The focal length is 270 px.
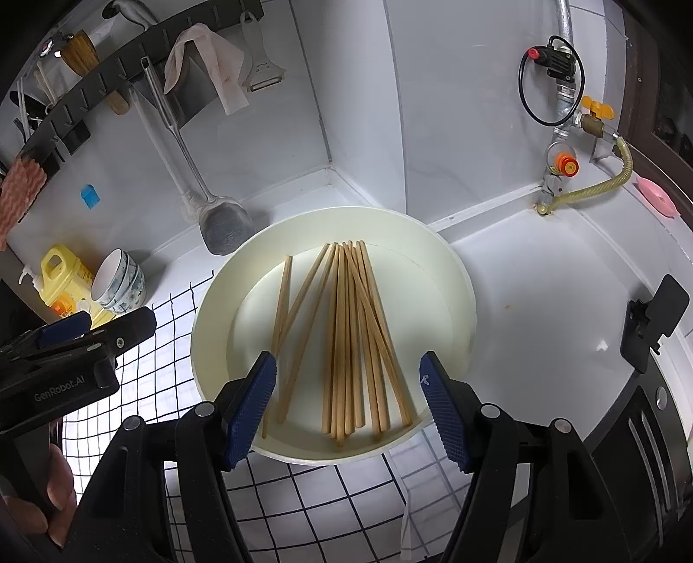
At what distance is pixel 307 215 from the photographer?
0.331 m

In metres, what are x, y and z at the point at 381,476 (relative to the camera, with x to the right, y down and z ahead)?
(0.032, 0.173, 0.212)

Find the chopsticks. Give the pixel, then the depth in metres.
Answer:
(346, 341), 0.276 metres

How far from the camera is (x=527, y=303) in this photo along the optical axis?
288 mm

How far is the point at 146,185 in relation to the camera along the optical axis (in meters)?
0.348

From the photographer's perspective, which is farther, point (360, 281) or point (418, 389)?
point (360, 281)

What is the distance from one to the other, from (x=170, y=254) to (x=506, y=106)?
0.635 metres

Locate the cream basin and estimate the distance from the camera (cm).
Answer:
[450,277], 26.4 cm

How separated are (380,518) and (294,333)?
220 mm

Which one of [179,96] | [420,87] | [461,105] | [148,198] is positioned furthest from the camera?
[148,198]

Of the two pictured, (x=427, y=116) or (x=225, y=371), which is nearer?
(x=427, y=116)

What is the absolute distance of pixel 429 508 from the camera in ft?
0.602

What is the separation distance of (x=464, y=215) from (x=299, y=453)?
35.3cm

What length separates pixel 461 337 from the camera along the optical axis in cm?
23.1

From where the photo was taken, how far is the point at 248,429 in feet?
0.257

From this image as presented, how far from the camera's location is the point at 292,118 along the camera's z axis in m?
0.394

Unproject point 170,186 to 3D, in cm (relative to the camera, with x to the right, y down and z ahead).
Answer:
(-32.3, -19.8, 37.8)

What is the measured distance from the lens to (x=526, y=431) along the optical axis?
0.213ft

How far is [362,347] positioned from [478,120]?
29.9 cm
